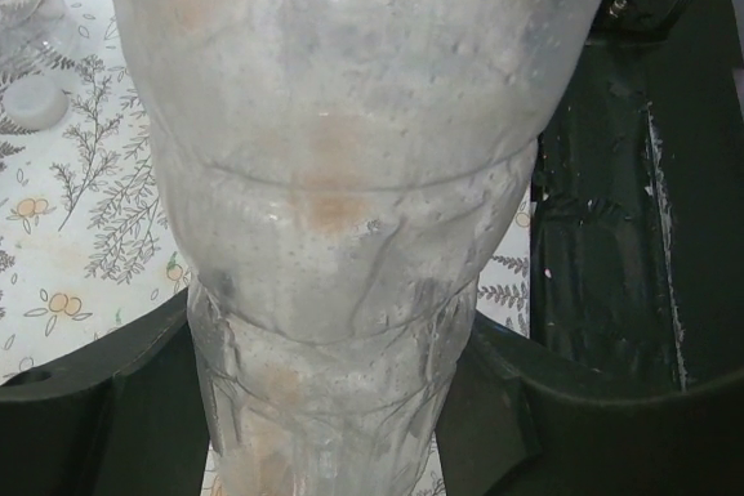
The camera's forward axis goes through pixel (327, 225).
Give me the signed offset of the bottle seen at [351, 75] from the camera along each of the axes x forward, y left, z up, in centimetres.
(5.6, -0.3, 1.7)
